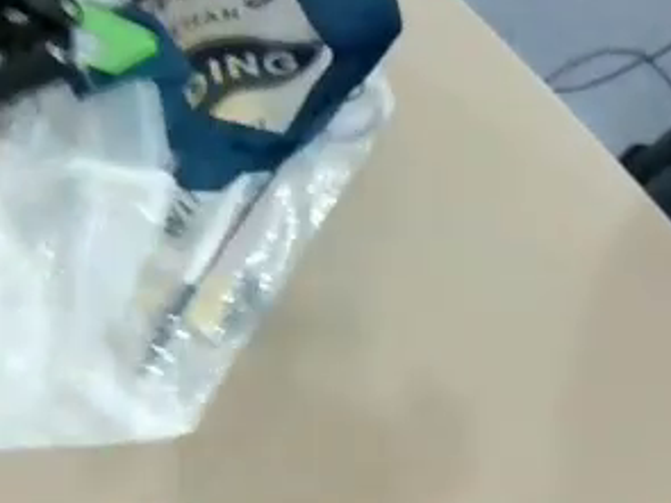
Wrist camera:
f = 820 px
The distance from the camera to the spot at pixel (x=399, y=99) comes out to 52 cm.
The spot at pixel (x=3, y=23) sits 21 cm from the camera.
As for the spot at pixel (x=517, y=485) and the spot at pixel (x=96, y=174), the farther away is the spot at pixel (x=517, y=485).
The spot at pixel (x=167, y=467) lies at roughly 47 cm from the camera.
